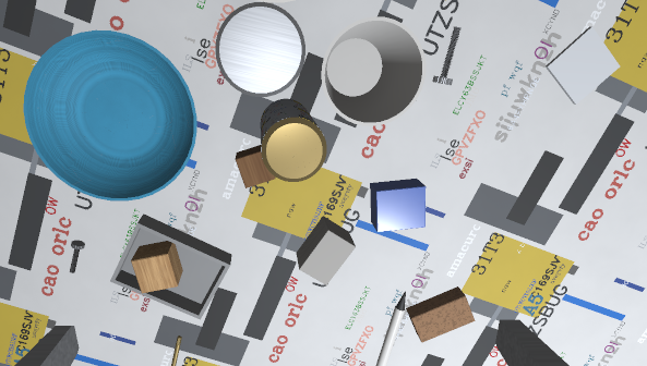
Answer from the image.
The spot at (288,63) and the cube @ (252,167) sit about 10.7 cm from each other.
The cube @ (252,167) is at a depth of 48.4 cm.
From the lens, the bolt @ (448,59) is about 50.0 cm away.
The camera depth at the can @ (291,142) is 37.9 cm.
Measured point to point, the block @ (324,251) and the bolt @ (448,59) are 23.2 cm apart.
Seen from the camera, the bowl @ (110,116) lies at a depth of 47.8 cm.
Comparing how far the spot at (99,217) and the spot at (376,22) are from the camera, the farther is the spot at (99,217).
